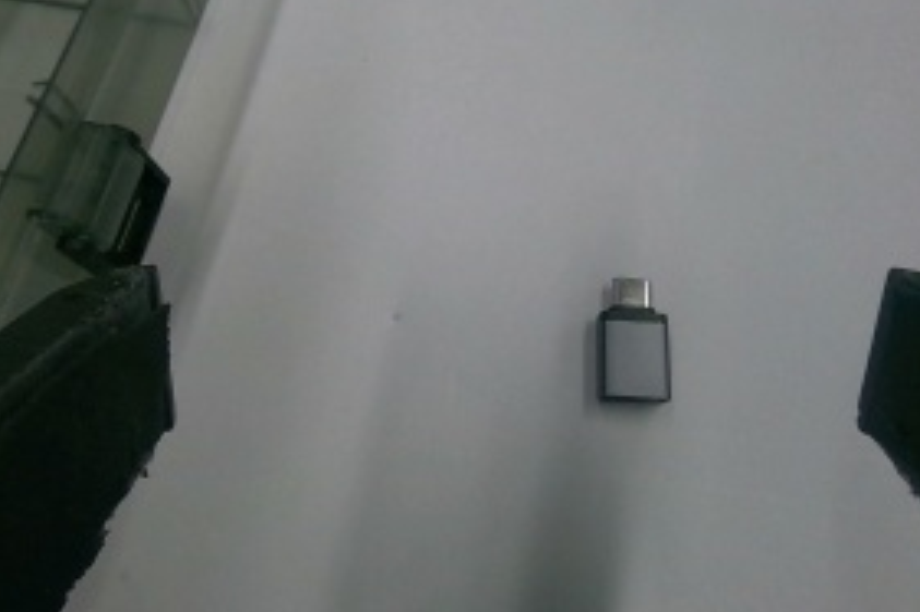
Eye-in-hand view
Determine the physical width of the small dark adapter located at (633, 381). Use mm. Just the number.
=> 14
